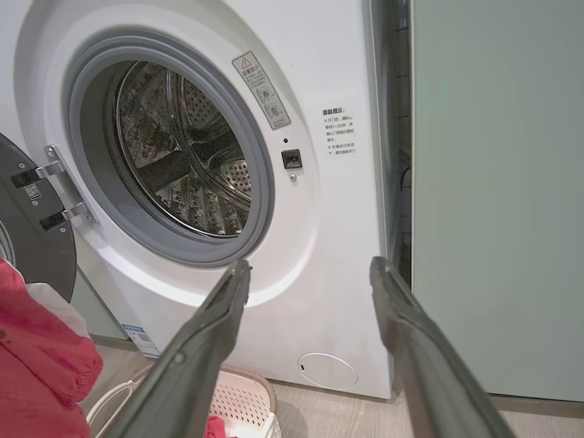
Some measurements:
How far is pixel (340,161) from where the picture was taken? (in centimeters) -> 32.0 centimeters
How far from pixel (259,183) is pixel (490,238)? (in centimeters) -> 28.0 centimeters
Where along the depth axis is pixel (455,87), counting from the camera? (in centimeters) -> 25.5 centimeters
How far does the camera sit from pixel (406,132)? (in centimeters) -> 30.3 centimeters
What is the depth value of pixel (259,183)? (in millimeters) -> 388 millimeters
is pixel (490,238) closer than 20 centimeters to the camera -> No
